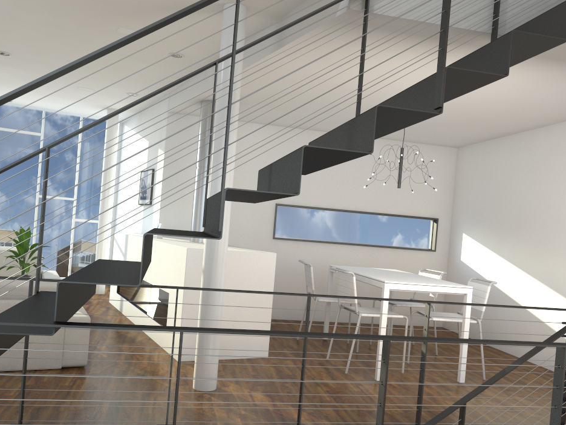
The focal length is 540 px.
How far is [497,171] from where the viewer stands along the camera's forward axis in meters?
5.73

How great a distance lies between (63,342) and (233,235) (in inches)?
108

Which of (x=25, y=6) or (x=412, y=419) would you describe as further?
(x=25, y=6)

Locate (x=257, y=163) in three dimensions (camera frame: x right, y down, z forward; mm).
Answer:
(-284, -556, 6085)

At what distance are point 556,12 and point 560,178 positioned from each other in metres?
3.07

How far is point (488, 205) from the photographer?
5824mm

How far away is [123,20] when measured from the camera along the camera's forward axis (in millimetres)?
3813

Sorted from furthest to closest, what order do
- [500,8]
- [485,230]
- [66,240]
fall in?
1. [66,240]
2. [485,230]
3. [500,8]

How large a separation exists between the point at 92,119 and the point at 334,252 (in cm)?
416

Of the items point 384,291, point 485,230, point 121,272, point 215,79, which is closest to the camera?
point 121,272

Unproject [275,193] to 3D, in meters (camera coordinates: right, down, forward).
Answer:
(-0.03, -0.06, 1.78)

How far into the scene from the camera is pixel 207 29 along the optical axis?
385 cm

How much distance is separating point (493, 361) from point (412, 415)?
6.59ft

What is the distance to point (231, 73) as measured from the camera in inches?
69.4

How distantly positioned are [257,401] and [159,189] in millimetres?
3329

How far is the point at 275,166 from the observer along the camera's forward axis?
2252 mm

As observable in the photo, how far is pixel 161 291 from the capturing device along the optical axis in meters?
4.48

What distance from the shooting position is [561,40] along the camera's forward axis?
6.62 feet

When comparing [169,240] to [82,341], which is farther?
[169,240]

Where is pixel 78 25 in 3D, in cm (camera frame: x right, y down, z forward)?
(-150, -137, 399)

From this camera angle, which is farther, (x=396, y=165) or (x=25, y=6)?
(x=396, y=165)

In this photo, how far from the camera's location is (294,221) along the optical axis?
6256 millimetres

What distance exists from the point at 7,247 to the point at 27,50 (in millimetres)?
3584
